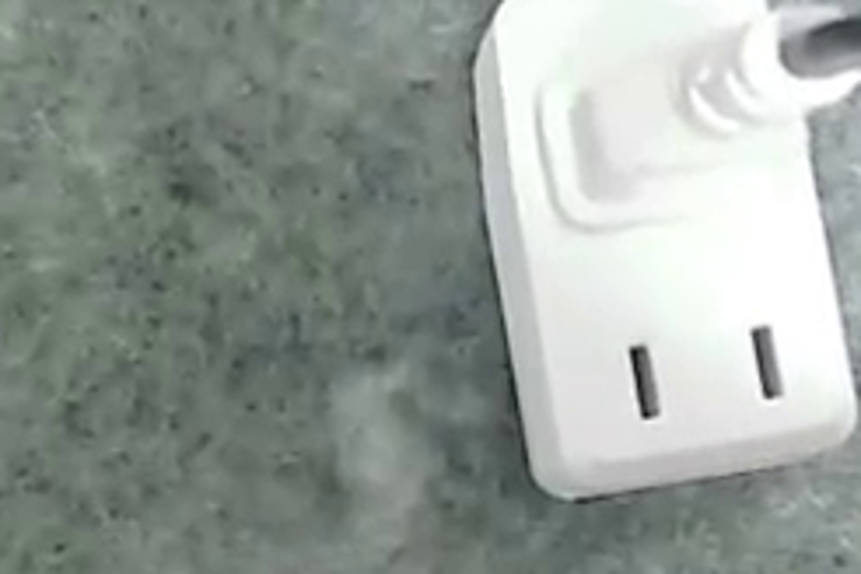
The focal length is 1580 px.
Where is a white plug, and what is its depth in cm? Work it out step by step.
Position in the image: (652, 197)
Edge pixels: (488, 213), (817, 213)
Apparent size = 817 − 488 = 329 px
Actual size ≈ 3.1 cm
Distance from the camera = focal length × actual size ÷ apparent size = 1580 × 3.1 ÷ 329 = 14.9 cm
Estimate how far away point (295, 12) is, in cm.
17.0
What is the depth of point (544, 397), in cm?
15.0
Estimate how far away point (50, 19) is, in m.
0.167
